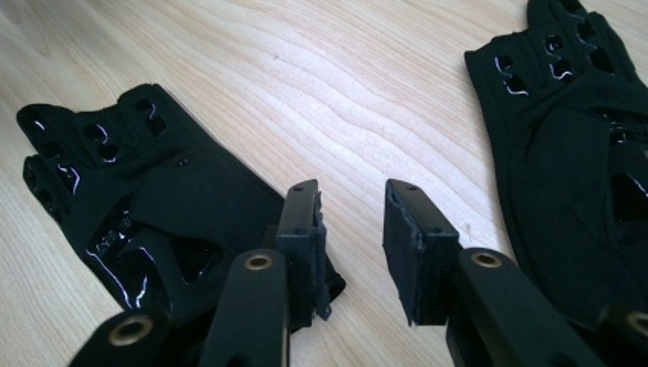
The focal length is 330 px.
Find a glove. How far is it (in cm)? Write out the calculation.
Pixel: (161, 207)
Opposite edges: (76, 253), (195, 122)
Apparent span = √((195 - 76)² + (253 - 122)²) = 177 px
Real span ≈ 9.6 cm
Distance = focal length × real span / apparent span = 330 × 9.6 / 177 = 17.9 cm
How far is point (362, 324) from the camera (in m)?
0.165
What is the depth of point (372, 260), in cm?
17.7
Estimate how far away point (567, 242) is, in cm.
16.2
